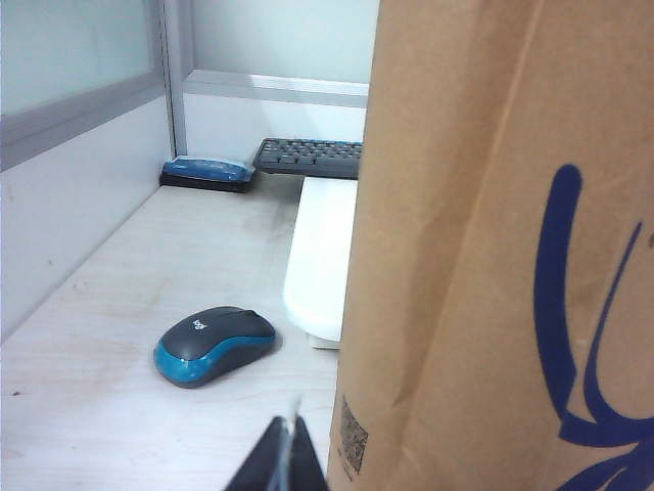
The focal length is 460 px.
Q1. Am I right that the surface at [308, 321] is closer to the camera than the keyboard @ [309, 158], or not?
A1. yes

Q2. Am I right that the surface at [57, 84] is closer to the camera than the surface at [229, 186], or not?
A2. yes

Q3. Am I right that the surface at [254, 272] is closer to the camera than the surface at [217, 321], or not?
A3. no

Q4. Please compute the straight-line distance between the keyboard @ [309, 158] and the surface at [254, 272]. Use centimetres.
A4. 21.2 cm

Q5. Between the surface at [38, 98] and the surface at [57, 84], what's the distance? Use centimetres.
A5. 3.5 cm

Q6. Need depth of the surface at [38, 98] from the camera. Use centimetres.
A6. 40.8 cm

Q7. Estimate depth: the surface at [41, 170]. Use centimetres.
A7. 41.6 cm

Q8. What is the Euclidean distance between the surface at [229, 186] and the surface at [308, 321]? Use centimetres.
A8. 40.8 cm

